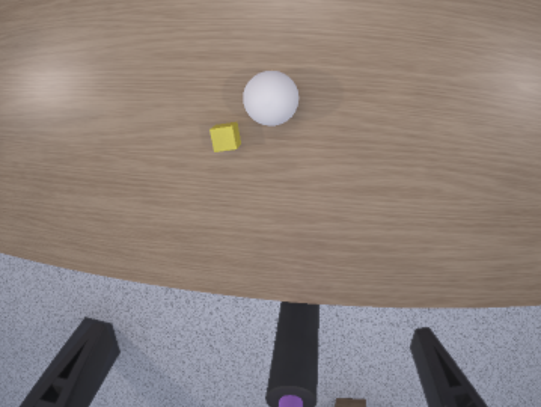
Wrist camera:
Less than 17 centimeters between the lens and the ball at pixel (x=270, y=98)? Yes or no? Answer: No.
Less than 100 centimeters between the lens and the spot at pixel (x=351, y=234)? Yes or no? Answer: Yes.
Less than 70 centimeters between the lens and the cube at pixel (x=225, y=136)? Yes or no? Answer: Yes.
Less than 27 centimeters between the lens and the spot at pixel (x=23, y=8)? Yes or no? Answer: No.
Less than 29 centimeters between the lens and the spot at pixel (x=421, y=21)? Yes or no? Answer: No.
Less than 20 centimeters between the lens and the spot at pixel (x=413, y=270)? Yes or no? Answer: No.
